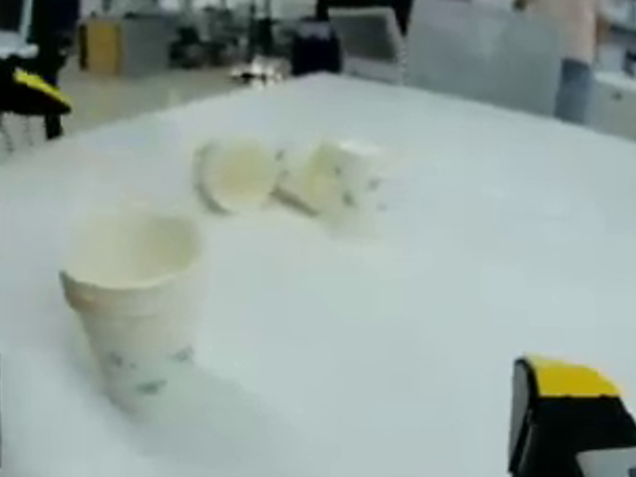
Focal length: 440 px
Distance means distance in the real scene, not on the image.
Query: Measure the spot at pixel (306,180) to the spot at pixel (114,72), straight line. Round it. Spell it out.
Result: Five hundred twenty-nine centimetres.
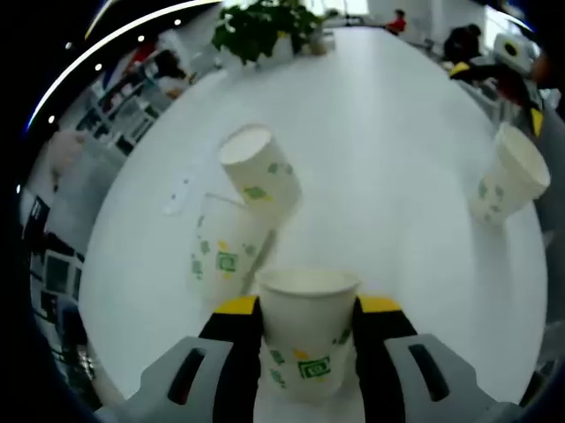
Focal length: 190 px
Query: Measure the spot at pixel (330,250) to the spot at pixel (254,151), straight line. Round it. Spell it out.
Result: Eleven centimetres.
